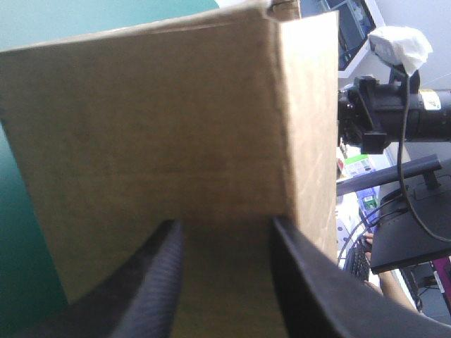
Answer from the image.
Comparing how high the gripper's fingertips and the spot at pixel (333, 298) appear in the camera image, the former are higher.
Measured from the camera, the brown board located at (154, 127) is 11 cm away.
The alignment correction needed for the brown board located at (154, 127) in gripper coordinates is 2 cm to the left and 4 cm up.
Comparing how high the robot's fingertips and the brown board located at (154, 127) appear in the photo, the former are lower.
